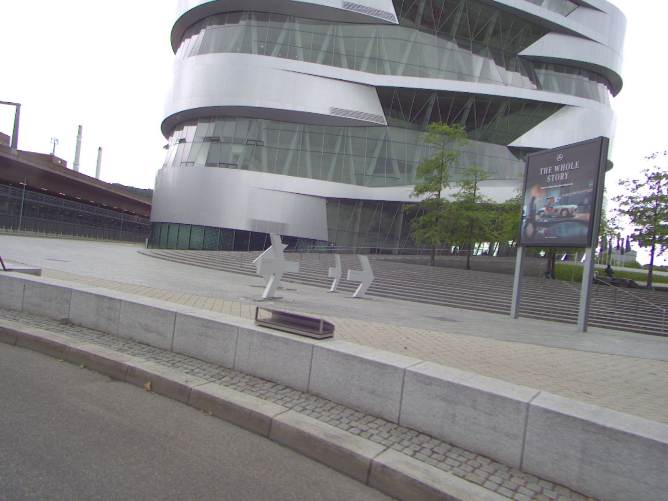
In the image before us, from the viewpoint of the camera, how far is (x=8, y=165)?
207 feet

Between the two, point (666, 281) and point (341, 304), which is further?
point (666, 281)

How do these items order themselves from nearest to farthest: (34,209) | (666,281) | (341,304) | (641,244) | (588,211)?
(341,304), (588,211), (641,244), (666,281), (34,209)

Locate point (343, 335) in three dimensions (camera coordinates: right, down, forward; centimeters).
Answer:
(18, 150, 750)

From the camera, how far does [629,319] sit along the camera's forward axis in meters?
20.0

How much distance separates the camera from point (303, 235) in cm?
5619

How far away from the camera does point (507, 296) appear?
75.5 feet

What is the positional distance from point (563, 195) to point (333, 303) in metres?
9.31

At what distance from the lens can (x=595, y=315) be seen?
66.8 ft

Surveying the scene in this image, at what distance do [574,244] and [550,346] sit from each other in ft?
23.2

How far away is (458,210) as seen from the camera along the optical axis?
41.3 m

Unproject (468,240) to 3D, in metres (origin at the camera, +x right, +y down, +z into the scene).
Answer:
(12.39, -0.89, 38.51)

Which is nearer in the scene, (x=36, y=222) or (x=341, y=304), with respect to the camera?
(x=341, y=304)

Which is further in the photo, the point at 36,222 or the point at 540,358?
the point at 36,222

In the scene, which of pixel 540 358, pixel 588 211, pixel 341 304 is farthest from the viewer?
pixel 588 211

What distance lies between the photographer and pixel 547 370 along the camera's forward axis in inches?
266

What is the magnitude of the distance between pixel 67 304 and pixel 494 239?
37.7 meters

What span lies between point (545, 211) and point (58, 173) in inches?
3053

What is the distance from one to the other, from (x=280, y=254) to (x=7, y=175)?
72554 millimetres

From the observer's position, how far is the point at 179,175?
188 feet

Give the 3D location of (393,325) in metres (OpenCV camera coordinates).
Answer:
(1.32, 1.62, 9.20)

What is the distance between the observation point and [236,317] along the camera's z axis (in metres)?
7.96

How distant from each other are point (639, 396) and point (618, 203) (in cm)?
4000
